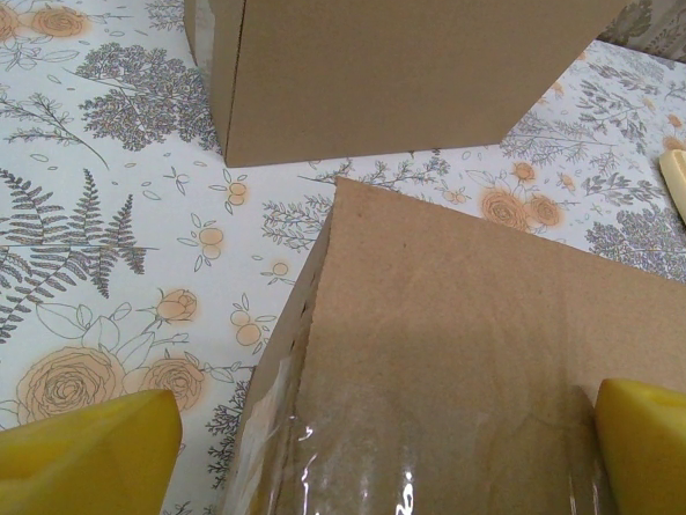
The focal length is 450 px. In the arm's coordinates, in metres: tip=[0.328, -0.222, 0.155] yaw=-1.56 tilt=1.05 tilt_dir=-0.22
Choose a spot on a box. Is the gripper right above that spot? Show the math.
Box: pixel (336, 59)
Going straight down, the gripper lands at: (382, 407)
Offset right in the picture ≈ -0.002 m
Offset up in the picture ≈ 0.179 m
Picture right, in the arm's axes = (cos(yaw), sin(yaw)) = (cos(-1.56), sin(-1.56)) = (0.011, -1.000)
Picture up, in the arm's axes = (-sin(yaw), cos(yaw)) = (1.000, 0.011)
Move = offset right × picture right + offset up × picture up = -0.002 × (0.011, -1.000) + 0.179 × (1.000, 0.011) = (0.179, 0.004) m
Target = tip + move = (0.328, -0.222) + (0.179, 0.004) = (0.507, -0.218) m
Length of the move = √(0.179² + 0.004²) = 0.179 m
Lined up (within 0.02 m)? 0.179 ≥ 0.02, so no
